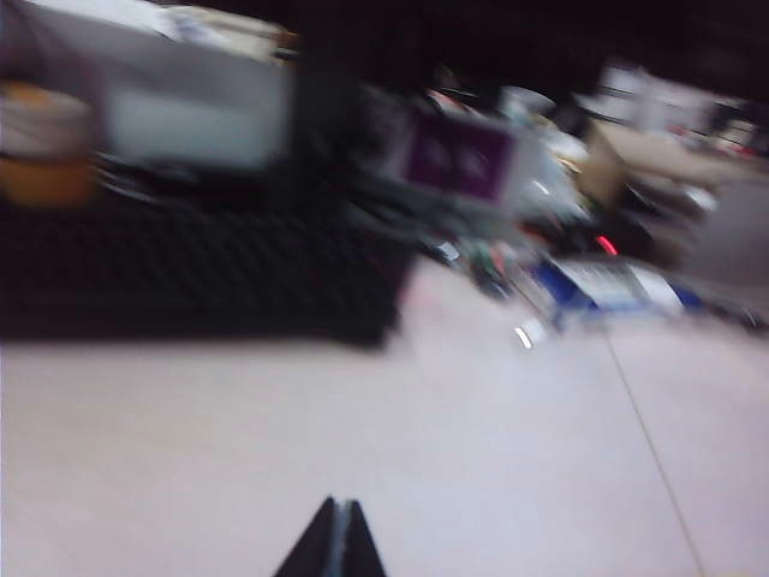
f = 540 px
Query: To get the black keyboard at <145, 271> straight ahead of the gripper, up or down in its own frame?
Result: Shift down.
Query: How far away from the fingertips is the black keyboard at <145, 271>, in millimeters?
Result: Something like 386mm.
